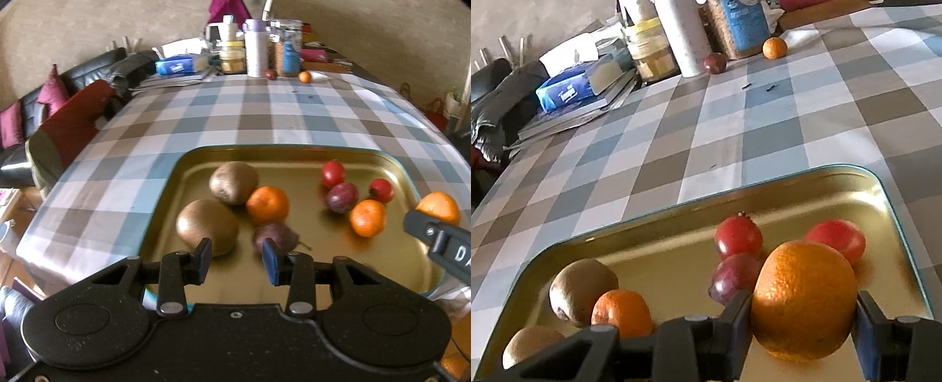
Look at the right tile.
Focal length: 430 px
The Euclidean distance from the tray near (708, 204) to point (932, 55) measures 35.2 centimeters.
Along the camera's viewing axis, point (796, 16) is 75.6 centimeters out.
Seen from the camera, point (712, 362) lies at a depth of 9.0 centimeters.
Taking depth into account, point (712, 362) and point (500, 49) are 220.2 centimeters apart.
